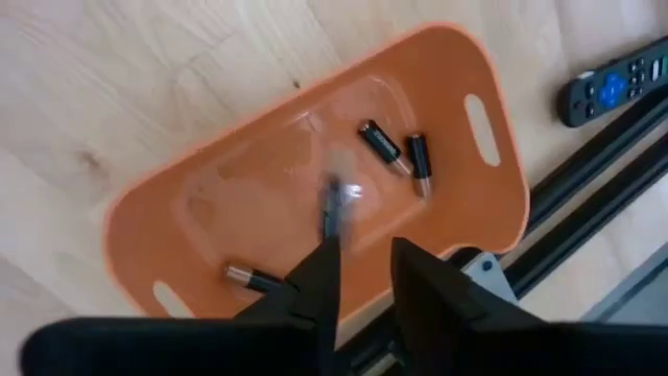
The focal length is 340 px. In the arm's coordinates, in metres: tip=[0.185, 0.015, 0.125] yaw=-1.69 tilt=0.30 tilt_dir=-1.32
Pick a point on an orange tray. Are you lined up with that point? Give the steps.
Orange tray: pixel (223, 208)
Where the gripper would land: (297, 170)
Gap right in the picture: about -0.051 m
Gap up in the picture: about -0.023 m
Picture right, in the arm's axes = (cos(yaw), sin(yaw)) = (cos(-1.69), sin(-1.69)) = (-0.119, -0.993)
Picture up, in the arm's axes = (-sin(yaw), cos(yaw)) = (0.993, -0.119)
Move = gap right * picture right + gap up * picture up = -0.051 * (-0.119, -0.993) + (-0.023) * (0.993, -0.119) = (-0.017, 0.053) m
Target = tip + move = (0.185, 0.015) + (-0.017, 0.053) = (0.168, 0.068) m
Length of the move = sqrt((-0.017)^2 + 0.053^2) = 0.056 m
Lined up (within 0.02 m)? 0.056 >= 0.02, so no
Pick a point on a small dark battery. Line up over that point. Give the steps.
Small dark battery: pixel (415, 140)
Where the gripper would land: (297, 170)
Gap right in the picture: about 0.084 m
Gap up in the picture: about 0.019 m
Picture right, in the arm's axes = (cos(yaw), sin(yaw)) = (cos(-1.69), sin(-1.69)) = (-0.119, -0.993)
Picture up, in the arm's axes = (-sin(yaw), cos(yaw)) = (0.993, -0.119)
Move = gap right * picture right + gap up * picture up = 0.084 * (-0.119, -0.993) + 0.019 * (0.993, -0.119) = (0.009, -0.086) m
Target = tip + move = (0.185, 0.015) + (0.009, -0.086) = (0.194, -0.071) m
Length of the move = sqrt(0.009^2 + (-0.086)^2) = 0.086 m
Lined up already (within 0.02 m)? 0.086 >= 0.02, so no
